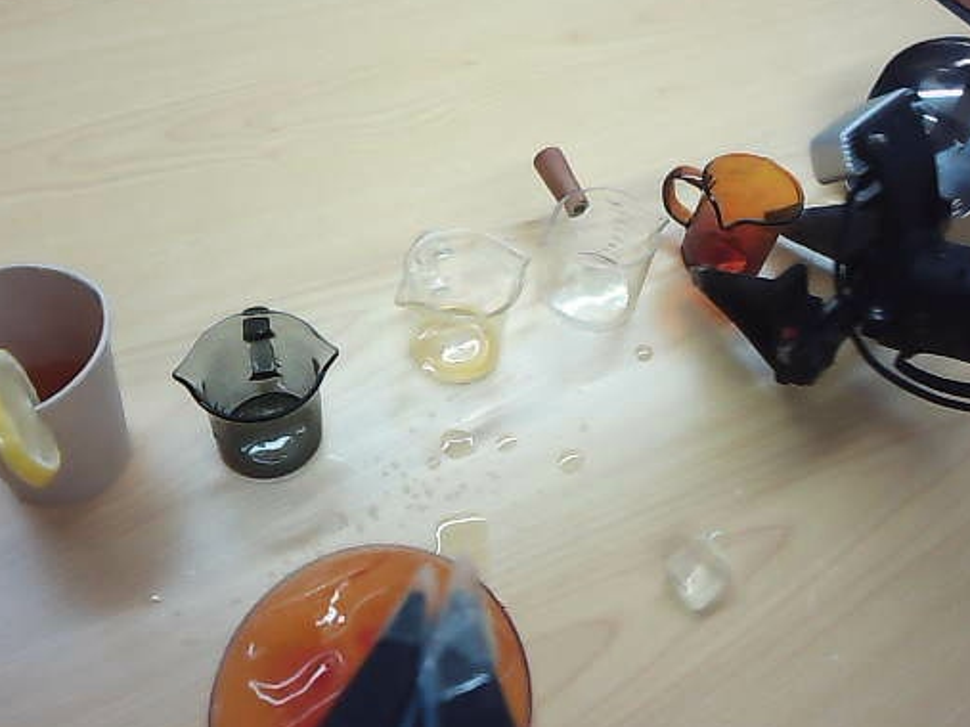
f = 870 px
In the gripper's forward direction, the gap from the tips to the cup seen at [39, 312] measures twenty-five centimetres.
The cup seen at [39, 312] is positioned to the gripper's left.
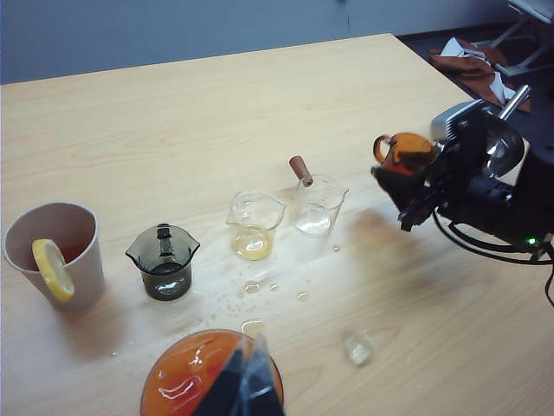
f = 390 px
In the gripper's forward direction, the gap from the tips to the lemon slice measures eighteen centimetres.
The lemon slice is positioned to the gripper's left.
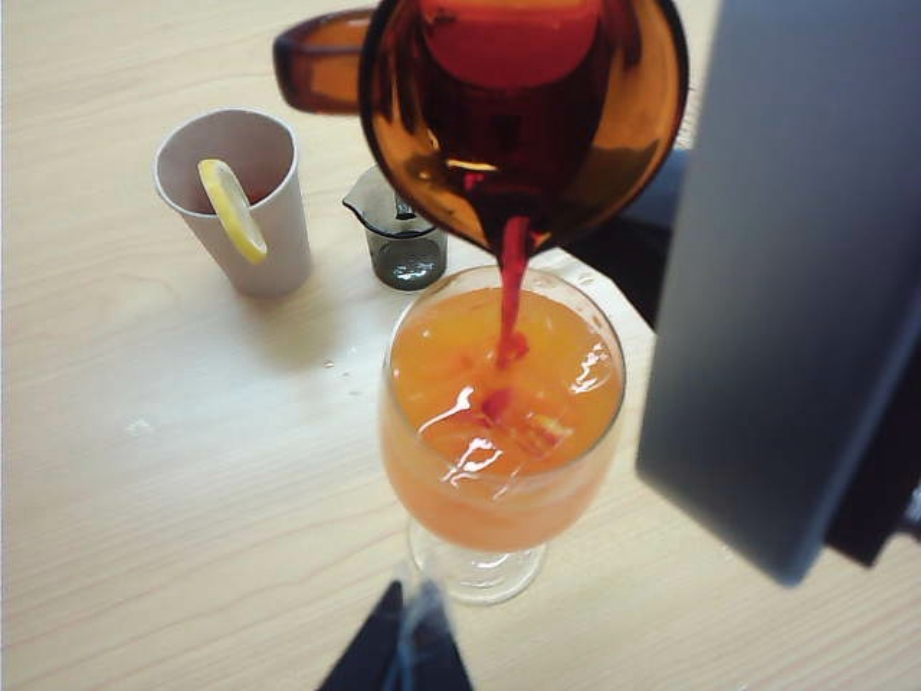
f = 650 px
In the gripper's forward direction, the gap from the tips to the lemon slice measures twenty-three centimetres.
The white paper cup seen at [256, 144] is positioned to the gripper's left.
